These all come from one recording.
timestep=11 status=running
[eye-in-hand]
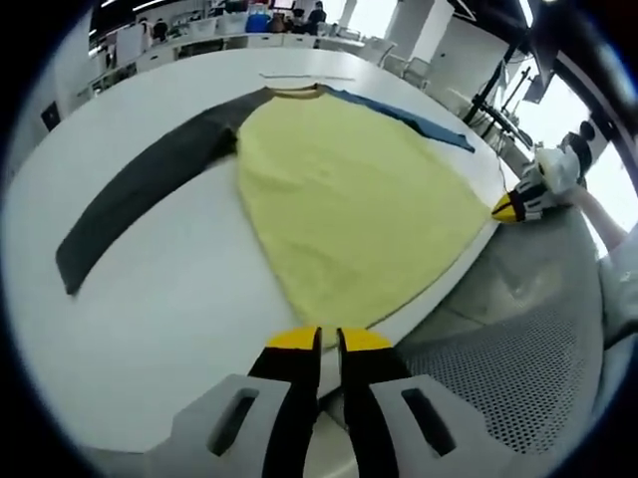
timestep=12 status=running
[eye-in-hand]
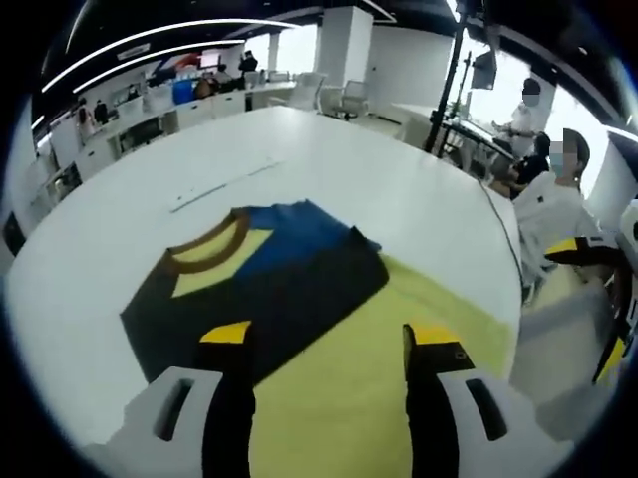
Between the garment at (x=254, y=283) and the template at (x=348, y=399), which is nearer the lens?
the template
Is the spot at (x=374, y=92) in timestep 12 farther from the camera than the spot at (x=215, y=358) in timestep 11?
yes
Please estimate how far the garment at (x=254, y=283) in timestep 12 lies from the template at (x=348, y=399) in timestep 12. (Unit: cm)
16.0 centimetres
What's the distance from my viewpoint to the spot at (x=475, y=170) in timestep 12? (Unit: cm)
168.5 centimetres
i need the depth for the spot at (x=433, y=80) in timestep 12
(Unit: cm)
312.6 centimetres
